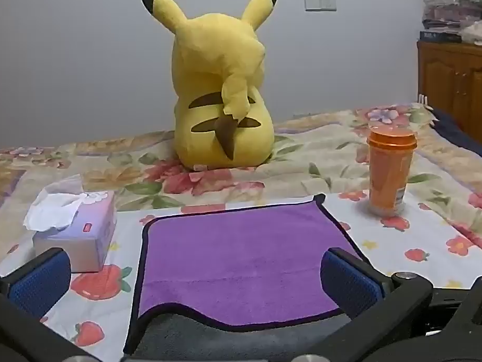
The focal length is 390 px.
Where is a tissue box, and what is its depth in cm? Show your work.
Position in the image: (85, 241)
Endpoints: (72, 220), (101, 267)
Size in the image = √((101 - 72)² + (267 - 220)²) = 55 px
Physical size ≈ 7.3 cm
Distance from the camera = focal length × physical size / size in the image = 390 × 7.3 / 55 = 51.8 cm
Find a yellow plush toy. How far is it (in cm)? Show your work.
Position in the image: (222, 118)
Endpoints: (211, 13), (218, 167)
Size in the image = √((218 - 211)² + (167 - 13)²) = 154 px
Physical size ≈ 34.9 cm
Distance from the camera = focal length × physical size / size in the image = 390 × 34.9 / 154 = 88.4 cm
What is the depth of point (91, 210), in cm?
53.7
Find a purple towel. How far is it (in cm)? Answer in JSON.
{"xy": [245, 267], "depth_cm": 47.5}
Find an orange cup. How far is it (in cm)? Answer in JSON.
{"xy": [391, 146], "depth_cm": 52.8}
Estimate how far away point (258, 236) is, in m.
0.548
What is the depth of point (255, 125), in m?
0.860
